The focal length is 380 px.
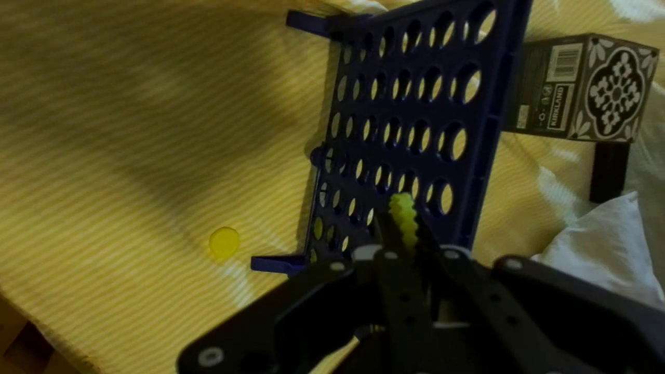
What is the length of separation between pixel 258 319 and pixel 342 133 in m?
0.274

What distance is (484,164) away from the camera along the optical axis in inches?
8.54

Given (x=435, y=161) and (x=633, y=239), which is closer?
(x=435, y=161)

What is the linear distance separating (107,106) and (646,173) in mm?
787

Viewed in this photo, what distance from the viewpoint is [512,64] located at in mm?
208

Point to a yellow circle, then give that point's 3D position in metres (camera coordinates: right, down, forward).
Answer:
[402, 216], at (0.028, 0.011, 0.159)

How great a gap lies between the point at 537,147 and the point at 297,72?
0.380 metres

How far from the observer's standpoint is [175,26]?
33.6cm

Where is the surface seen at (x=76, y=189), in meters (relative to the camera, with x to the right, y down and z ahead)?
(-0.233, -0.001, 0.344)

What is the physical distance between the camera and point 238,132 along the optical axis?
38.6 cm

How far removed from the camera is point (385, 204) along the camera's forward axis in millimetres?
281

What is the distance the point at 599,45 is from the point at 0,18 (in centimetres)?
55.6

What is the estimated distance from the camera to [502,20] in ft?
0.676

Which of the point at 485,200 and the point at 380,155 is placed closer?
the point at 380,155

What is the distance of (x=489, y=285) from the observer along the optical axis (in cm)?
10.2

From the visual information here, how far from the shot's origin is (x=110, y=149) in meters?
0.345

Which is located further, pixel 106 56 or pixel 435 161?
pixel 106 56

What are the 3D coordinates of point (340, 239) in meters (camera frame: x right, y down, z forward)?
(0.005, 0.044, 0.341)
